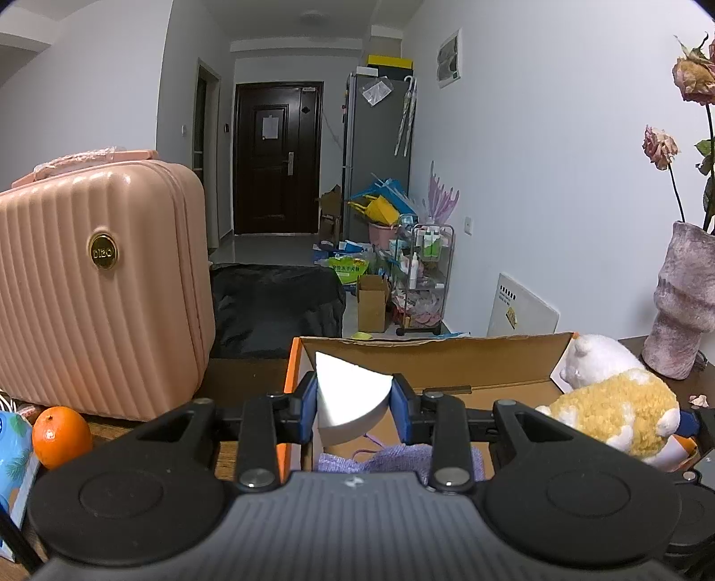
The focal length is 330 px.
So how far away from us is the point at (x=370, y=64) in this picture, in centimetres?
241.0 cm

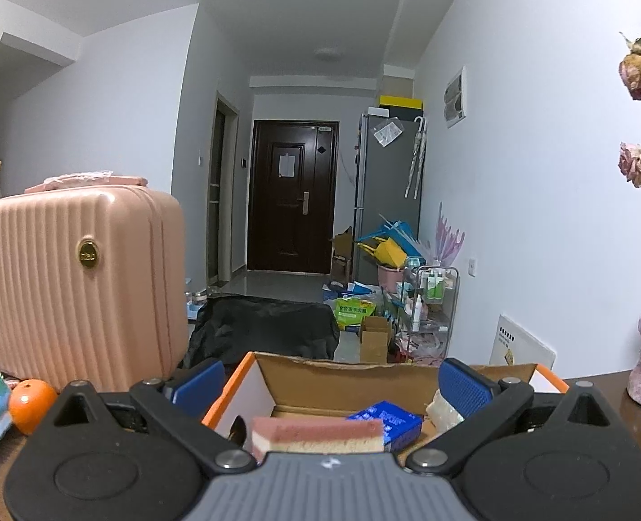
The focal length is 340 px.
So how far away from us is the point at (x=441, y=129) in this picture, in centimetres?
224.7 cm

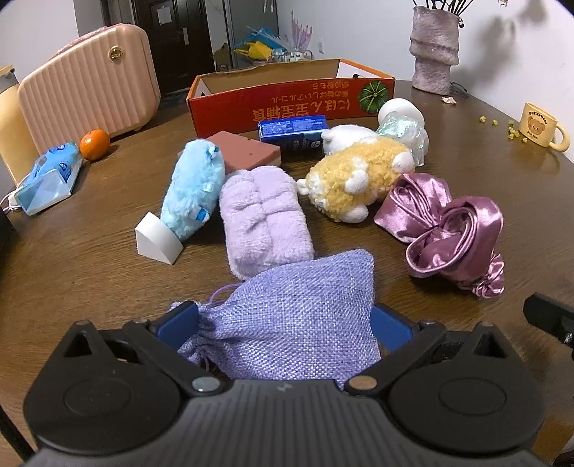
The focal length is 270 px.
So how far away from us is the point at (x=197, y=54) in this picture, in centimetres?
356.6 cm

